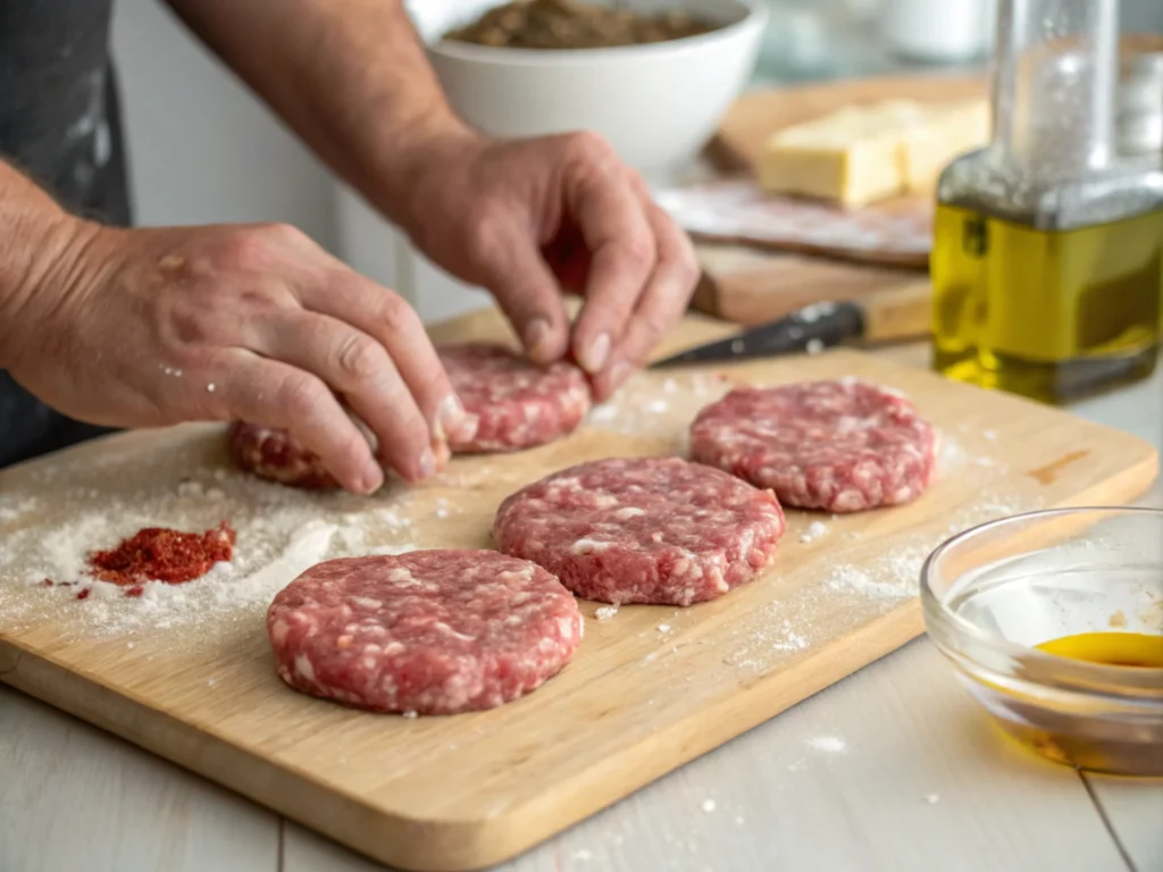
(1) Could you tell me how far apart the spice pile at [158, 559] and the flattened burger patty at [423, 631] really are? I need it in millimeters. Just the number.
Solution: 118
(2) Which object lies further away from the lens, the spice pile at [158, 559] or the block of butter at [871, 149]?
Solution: block of butter
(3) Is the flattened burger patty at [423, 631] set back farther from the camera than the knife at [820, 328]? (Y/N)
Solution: N
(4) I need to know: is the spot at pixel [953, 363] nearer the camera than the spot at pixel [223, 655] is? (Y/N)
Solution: N
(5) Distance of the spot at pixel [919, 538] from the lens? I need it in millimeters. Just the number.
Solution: 812
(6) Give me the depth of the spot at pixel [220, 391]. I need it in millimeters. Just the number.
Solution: 808
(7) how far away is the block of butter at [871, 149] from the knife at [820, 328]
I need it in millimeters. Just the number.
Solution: 174
